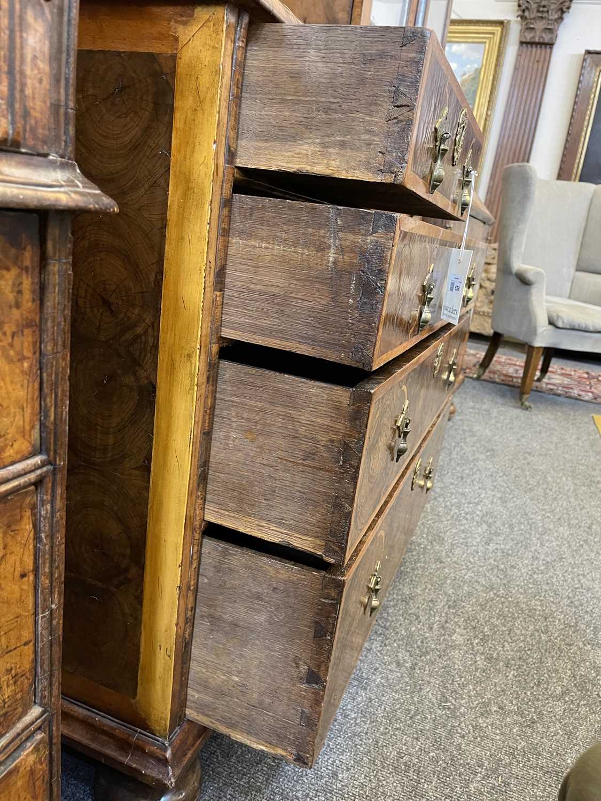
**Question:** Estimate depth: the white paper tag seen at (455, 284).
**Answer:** 102.2 cm

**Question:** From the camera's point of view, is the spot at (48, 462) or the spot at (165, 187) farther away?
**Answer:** the spot at (165, 187)

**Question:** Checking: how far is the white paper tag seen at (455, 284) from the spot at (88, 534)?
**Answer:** 50.7 cm

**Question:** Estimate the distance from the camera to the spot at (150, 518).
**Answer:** 76.5 cm

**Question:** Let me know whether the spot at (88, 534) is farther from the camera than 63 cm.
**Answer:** yes

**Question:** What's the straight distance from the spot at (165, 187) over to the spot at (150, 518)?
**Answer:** 28.2 cm

